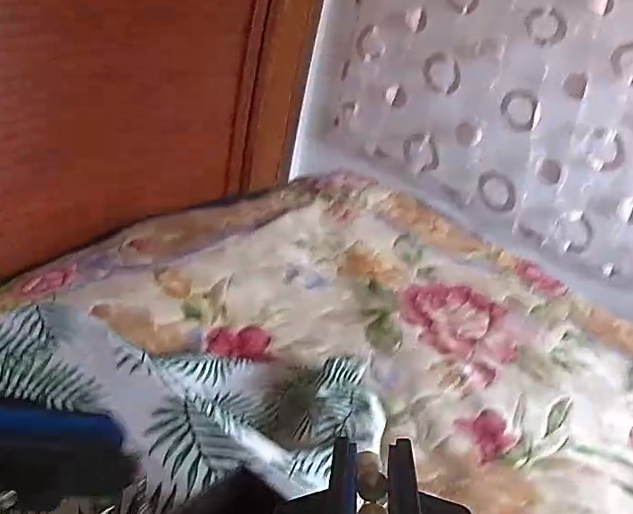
nearer the camera, pixel (116, 110) or pixel (466, 25): pixel (116, 110)
3D distance between pixel (192, 188) and pixel (209, 179): 0.06 m
pixel (322, 430) camera range: 0.64 m
pixel (589, 97) camera distance: 1.64 m
distance between pixel (321, 289) and pixel (589, 97): 1.24 m
nearer of pixel (209, 179) and pixel (321, 289): pixel (321, 289)
range to pixel (192, 188): 1.27 m
